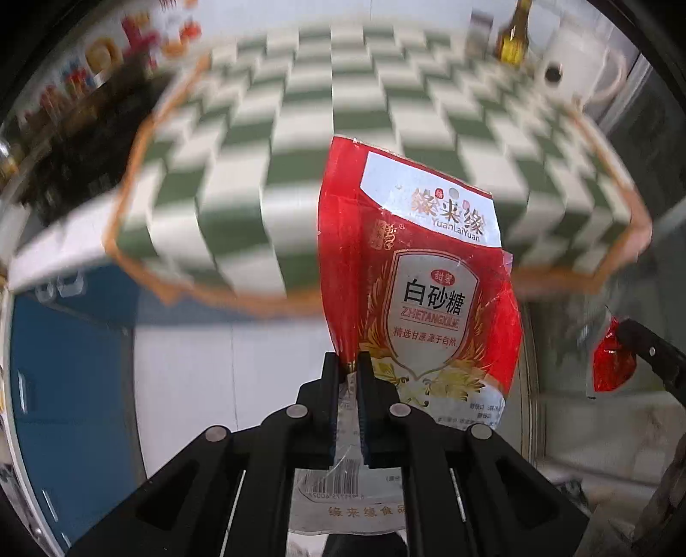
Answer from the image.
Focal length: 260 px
Input: The point at <147, 169> vs the point at <466, 315>: is the first one farther from the camera? Return a boolean.
Output: True
Input: Let me check the distance from the point at <466, 315> to the sugar bag at <412, 274>.
Output: Best guess: 42 mm.
Input: Quick sanity check: the sugar bag at <412, 274> more than 60 mm out from the camera? Return a boolean.
Output: True
Input: Which is nearer in depth, the point at <451, 405> or the point at <303, 405>?
Output: It's the point at <303, 405>.
Input: depth from camera for the point at <300, 229>
Output: 263 mm from the camera.
Input: i need the depth for the point at <241, 164>
Output: The point at <241, 164> sits about 256 mm away.
